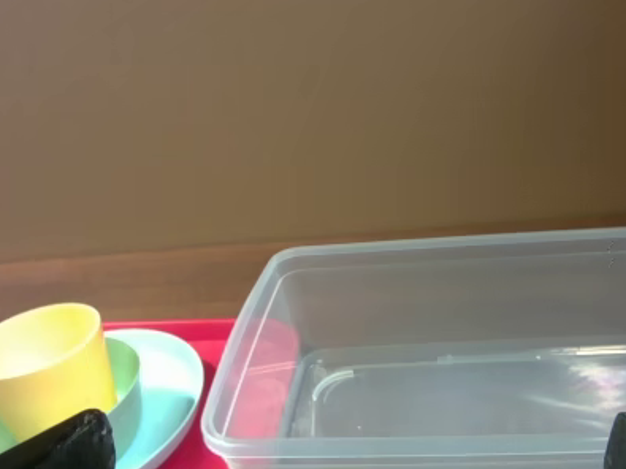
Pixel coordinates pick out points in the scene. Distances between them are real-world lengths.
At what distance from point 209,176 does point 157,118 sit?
84mm

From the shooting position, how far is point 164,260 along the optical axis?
63.0cm

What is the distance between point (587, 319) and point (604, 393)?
2.08 inches

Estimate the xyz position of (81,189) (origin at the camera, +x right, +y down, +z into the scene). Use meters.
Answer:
(-0.273, -0.053, 0.638)

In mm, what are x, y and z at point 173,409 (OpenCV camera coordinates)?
(-96, 122, 363)

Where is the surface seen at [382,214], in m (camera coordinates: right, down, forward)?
(0.084, -0.023, 0.610)

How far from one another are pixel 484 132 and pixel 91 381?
44.9cm

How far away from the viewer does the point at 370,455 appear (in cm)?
19.4

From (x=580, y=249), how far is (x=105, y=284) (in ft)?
1.602

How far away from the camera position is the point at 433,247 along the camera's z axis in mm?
338

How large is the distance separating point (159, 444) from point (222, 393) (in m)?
0.126

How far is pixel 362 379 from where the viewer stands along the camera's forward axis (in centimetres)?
37.4

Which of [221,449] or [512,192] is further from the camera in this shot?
[512,192]

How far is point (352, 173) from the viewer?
59.3 cm

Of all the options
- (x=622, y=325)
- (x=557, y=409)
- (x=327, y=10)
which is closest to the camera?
(x=557, y=409)

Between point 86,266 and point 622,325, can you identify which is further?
point 86,266

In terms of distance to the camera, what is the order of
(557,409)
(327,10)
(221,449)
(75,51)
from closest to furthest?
(221,449)
(557,409)
(327,10)
(75,51)

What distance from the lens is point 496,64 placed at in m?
0.526

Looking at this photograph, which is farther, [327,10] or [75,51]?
[75,51]

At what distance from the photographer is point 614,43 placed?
1.650ft

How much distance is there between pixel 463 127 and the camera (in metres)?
0.557

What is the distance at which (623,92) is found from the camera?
1.709ft

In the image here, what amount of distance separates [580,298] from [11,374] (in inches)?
13.86
